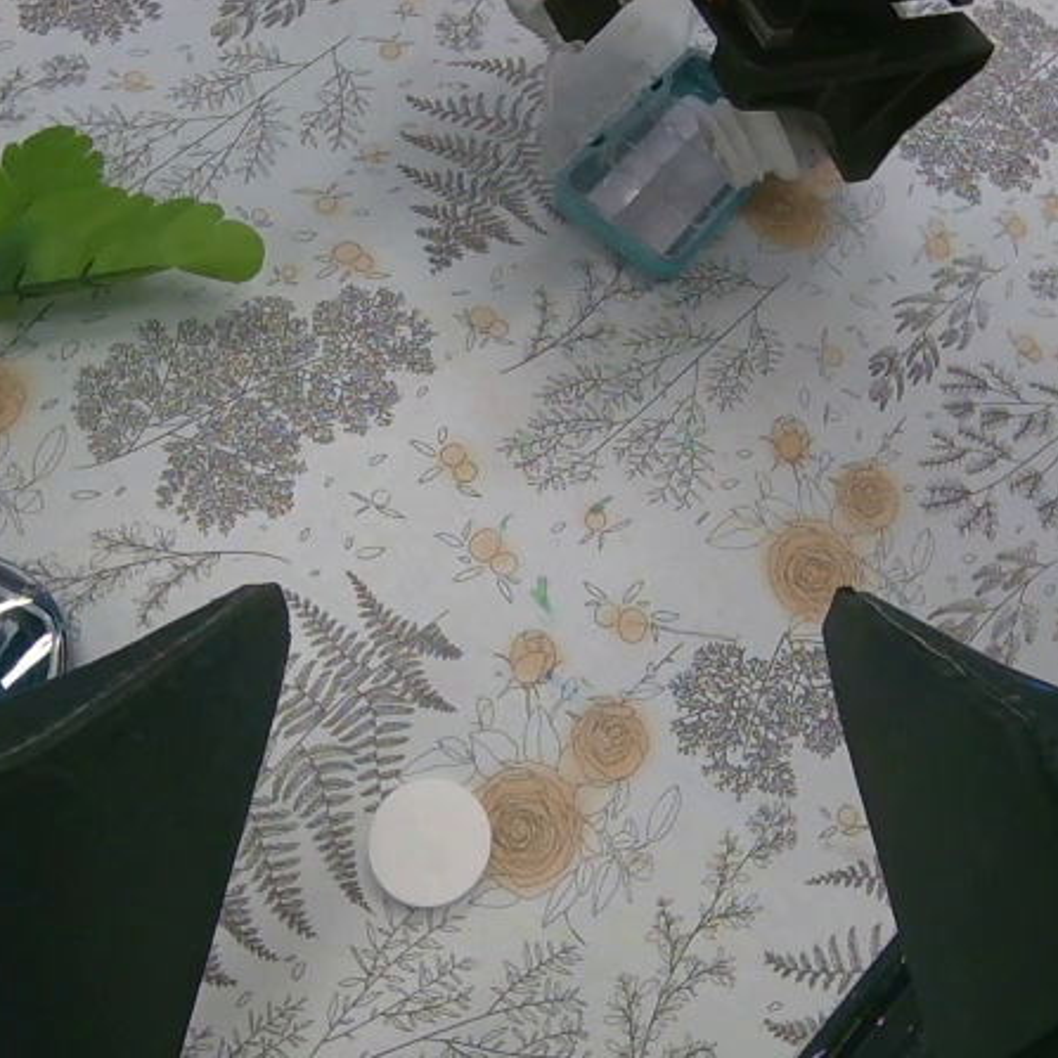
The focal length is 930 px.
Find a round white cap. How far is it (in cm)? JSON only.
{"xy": [429, 839], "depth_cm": 29.8}
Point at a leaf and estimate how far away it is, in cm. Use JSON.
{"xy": [55, 159], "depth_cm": 35.0}
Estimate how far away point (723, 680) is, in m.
0.338
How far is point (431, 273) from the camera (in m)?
0.374
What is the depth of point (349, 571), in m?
0.326
